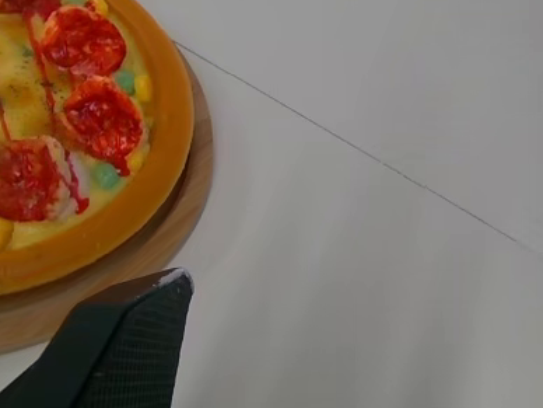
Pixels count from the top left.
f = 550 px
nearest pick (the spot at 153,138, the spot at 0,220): The spot at 0,220
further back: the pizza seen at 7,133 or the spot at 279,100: The spot at 279,100
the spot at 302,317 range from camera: 245 millimetres
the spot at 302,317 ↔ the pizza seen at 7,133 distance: 137 millimetres
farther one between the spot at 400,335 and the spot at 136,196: The spot at 400,335
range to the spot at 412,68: 364 millimetres
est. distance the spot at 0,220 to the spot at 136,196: 45 millimetres
